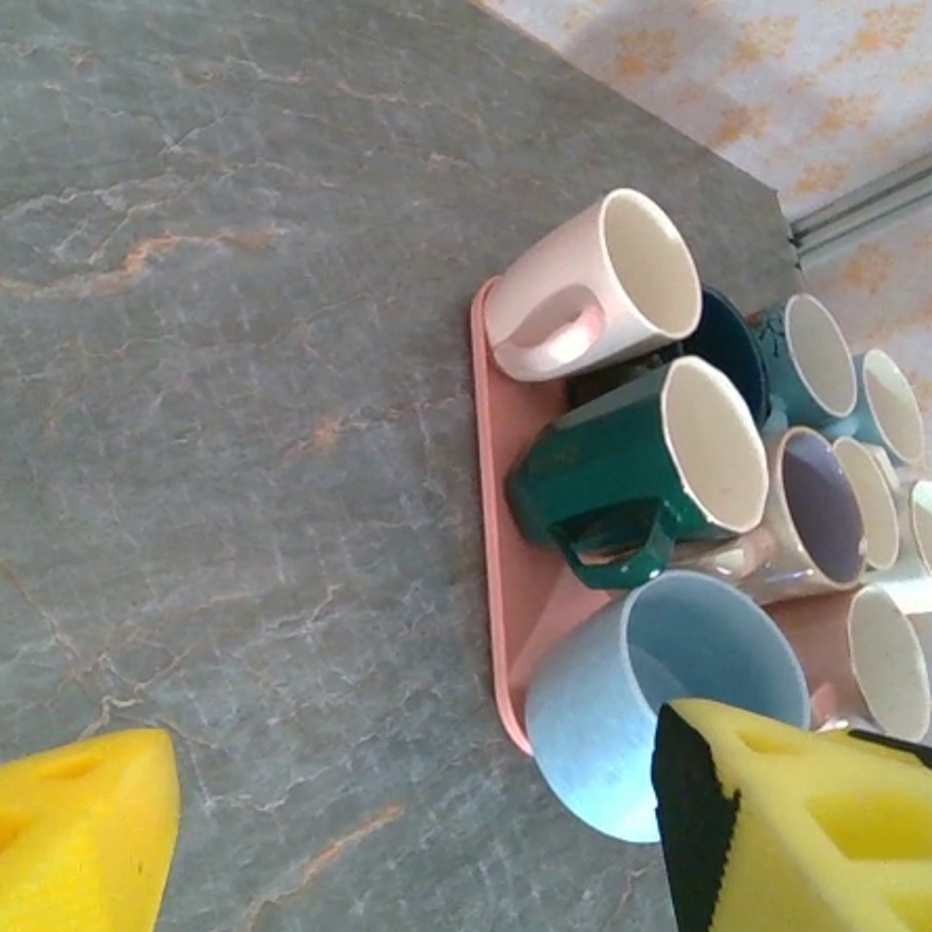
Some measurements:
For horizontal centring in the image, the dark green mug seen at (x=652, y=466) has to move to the left.
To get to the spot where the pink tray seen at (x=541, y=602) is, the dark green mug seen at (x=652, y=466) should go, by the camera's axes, 0.036 meters to the left, 0.074 meters down and 0.077 meters forward.
